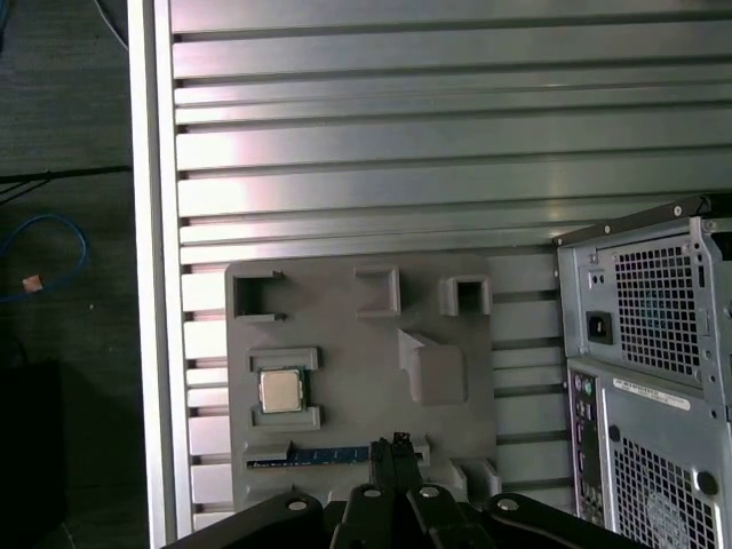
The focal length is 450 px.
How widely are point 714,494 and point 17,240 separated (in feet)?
5.023

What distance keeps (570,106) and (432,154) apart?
0.423 feet

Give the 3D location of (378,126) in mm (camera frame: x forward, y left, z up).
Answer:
(388, -10, 132)

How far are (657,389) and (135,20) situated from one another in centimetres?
48.8

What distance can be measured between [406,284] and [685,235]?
0.195m

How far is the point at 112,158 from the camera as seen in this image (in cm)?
124.0

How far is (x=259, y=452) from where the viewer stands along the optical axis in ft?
1.154

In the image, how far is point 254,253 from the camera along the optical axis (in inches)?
15.05

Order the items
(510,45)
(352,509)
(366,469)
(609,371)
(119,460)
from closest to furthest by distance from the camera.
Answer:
(352,509) < (609,371) < (366,469) < (510,45) < (119,460)

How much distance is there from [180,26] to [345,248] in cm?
24.1

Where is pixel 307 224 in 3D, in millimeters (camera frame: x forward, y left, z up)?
(384, 50, 47)

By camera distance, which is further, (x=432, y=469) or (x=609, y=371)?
(x=432, y=469)

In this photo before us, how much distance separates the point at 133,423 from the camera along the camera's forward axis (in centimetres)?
121.1

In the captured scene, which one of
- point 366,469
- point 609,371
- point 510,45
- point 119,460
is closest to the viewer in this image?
point 609,371

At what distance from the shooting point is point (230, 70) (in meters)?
0.387

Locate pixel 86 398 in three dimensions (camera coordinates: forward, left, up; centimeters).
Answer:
(121.1, 75.7, -32.0)

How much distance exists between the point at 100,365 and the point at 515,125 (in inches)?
48.89

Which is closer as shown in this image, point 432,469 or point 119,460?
point 432,469

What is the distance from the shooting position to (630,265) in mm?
302

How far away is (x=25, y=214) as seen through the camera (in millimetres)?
1235

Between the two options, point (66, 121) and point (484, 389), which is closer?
point (484, 389)

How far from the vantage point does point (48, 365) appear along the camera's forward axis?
3.875 ft

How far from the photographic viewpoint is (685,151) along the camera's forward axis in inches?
15.48
